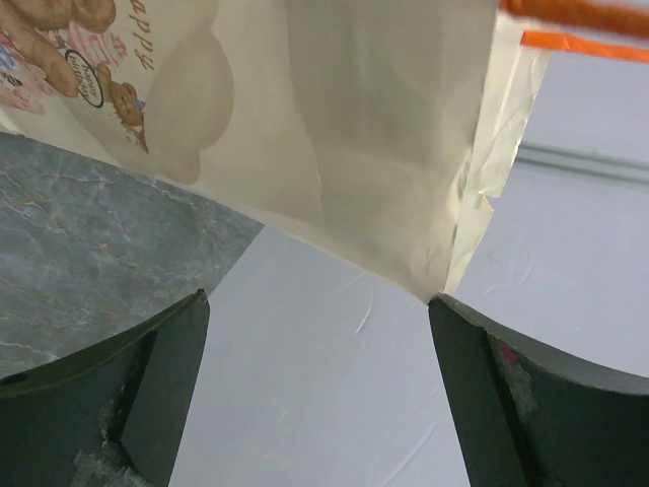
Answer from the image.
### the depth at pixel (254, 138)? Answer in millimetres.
105 mm

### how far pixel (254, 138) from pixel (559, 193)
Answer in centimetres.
58.4 cm

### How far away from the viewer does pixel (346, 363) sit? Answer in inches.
17.1 in

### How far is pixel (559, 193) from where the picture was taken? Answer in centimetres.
56.4 cm

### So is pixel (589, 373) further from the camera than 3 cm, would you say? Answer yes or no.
yes

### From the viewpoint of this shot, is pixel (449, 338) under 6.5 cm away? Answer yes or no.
no

